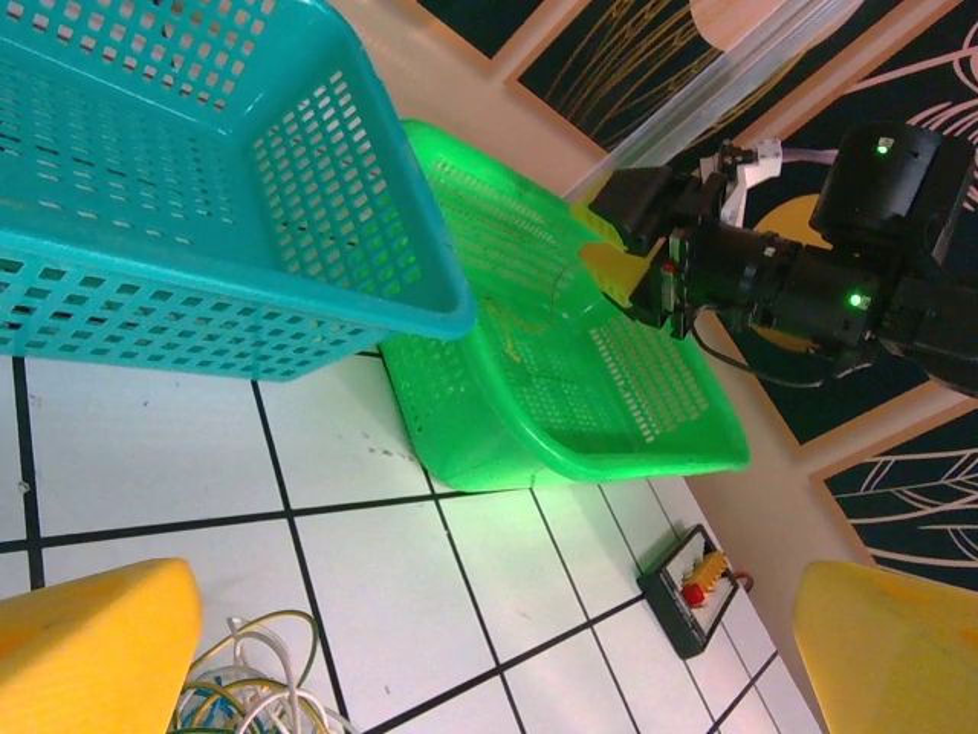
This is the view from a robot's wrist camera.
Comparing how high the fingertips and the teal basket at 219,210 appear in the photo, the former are lower.
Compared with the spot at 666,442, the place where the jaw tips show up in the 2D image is lower.
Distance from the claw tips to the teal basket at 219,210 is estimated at 13 in.
